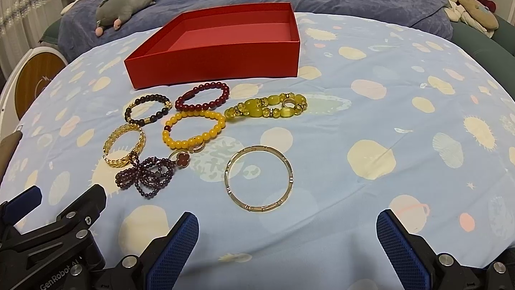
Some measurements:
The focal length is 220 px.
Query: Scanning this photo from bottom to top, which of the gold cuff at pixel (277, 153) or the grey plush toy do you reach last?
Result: the grey plush toy
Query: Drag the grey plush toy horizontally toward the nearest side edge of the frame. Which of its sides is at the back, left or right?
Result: right
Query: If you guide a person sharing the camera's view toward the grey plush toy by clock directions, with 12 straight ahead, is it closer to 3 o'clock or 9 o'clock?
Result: 9 o'clock
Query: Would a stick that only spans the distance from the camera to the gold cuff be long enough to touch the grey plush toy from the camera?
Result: no
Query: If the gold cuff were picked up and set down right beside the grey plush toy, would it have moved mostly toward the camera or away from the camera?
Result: away from the camera
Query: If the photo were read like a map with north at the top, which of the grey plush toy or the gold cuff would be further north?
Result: the grey plush toy
